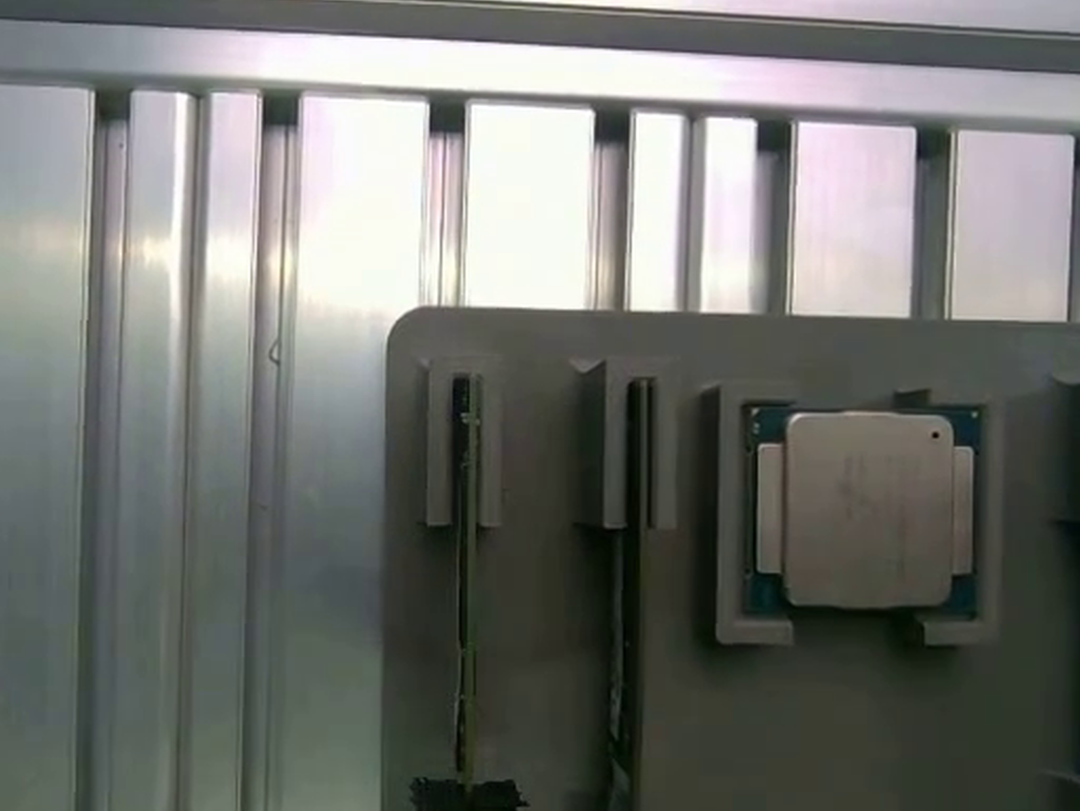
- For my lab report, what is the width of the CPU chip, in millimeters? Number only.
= 50
